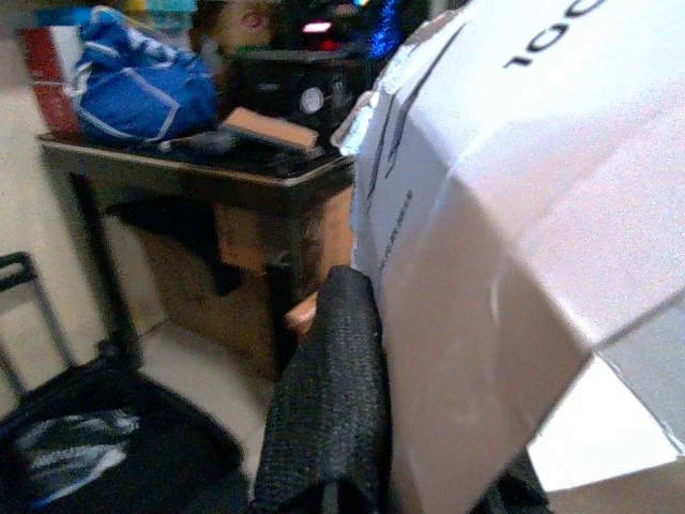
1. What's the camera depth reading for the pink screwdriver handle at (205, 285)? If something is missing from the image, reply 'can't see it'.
can't see it
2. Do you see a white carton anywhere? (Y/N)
Y
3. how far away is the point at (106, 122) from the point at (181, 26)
Approximately 34.7 cm.
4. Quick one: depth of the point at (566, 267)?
Roughly 4.9 cm from the viewpoint.
